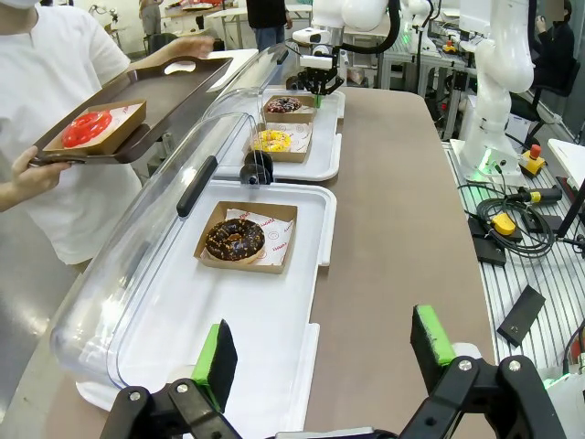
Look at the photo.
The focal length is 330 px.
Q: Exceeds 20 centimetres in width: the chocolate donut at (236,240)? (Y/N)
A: N
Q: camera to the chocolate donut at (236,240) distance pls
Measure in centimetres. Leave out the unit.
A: 51.1
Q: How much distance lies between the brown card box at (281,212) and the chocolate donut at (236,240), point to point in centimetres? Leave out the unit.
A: 9.5
